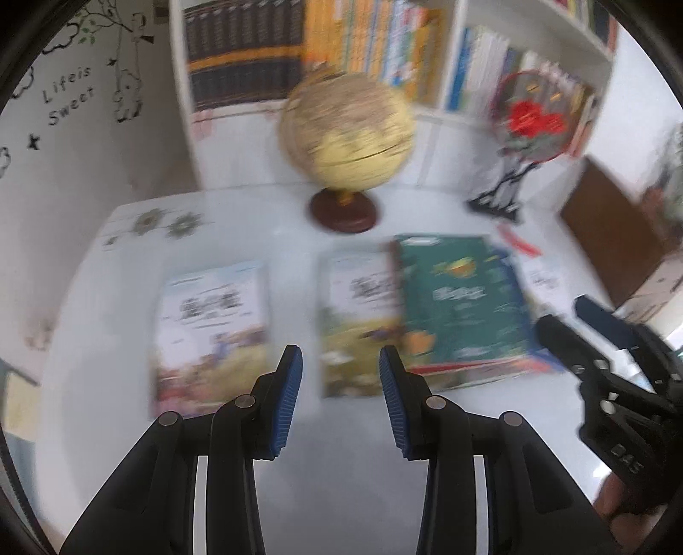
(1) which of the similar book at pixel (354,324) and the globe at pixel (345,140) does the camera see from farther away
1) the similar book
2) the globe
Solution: 1)
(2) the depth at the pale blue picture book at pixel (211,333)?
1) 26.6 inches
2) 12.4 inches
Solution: 2)
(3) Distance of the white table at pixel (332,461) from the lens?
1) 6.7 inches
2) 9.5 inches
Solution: 2)
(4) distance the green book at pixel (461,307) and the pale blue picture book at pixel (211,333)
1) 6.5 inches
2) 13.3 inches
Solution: 2)
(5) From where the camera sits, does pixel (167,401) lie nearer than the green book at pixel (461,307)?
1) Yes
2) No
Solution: 1)
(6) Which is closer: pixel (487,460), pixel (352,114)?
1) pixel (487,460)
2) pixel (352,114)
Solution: 1)
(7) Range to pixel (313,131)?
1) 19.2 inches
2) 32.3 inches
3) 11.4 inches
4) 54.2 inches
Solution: 3)
